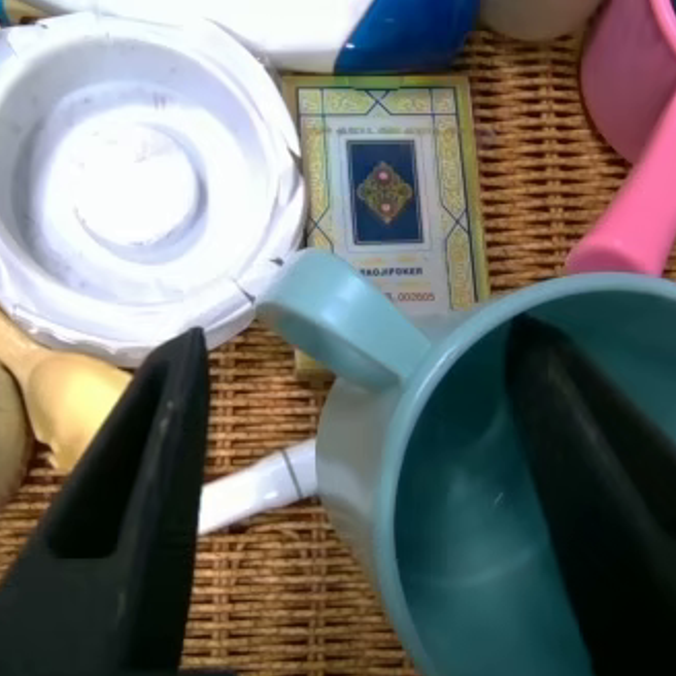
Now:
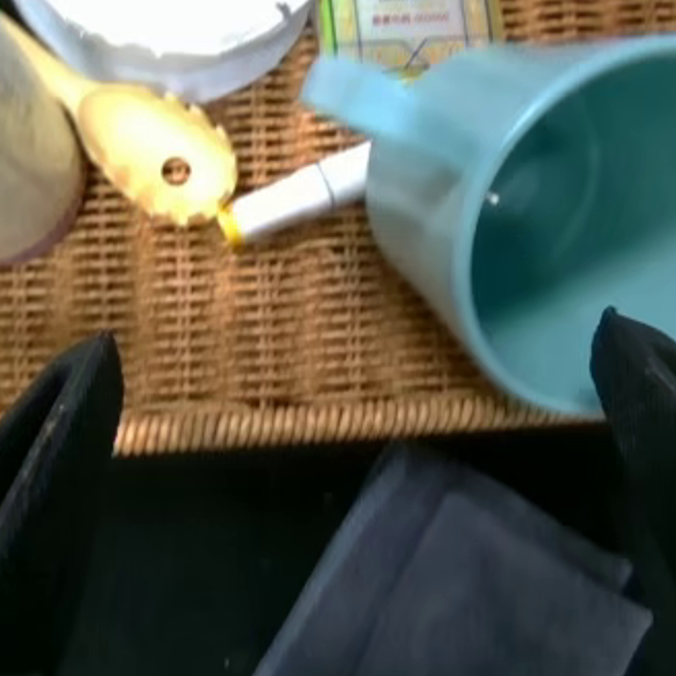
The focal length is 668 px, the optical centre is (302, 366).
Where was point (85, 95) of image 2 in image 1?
[37, 363]
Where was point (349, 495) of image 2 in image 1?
out of view
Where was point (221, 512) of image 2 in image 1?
out of view
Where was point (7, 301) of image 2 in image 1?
out of view
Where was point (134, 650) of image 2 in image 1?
out of view
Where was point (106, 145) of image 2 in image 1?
[53, 424]
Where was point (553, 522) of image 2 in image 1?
out of view
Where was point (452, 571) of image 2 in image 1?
out of view
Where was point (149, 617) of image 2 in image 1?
out of view
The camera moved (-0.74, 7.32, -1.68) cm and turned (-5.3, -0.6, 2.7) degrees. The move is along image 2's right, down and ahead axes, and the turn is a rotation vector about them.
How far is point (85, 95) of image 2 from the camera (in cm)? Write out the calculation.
Same point in image 1: (37, 363)
Lens distortion: small
Corrected for the turn = (37, 363) rotated by (5.3, 0.6, -2.7) degrees = (43, 314)
Disparity in y = 314 - 95 = 219 px
Pixels from centre = 314 - 366 = -52 px
Depth = (focal length · move down - pixels from centre · move ahead) / disparity = (668 · 7.32 - (-52) · (-1.68)) / 219 = (4889.76 - 87.36) / 219 = 4802.4 / 219 = 21.9 cm
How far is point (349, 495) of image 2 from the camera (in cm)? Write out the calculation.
Same point in image 1: out of view, so can't triangulate
Estimated depth ≈ 22.9 cm
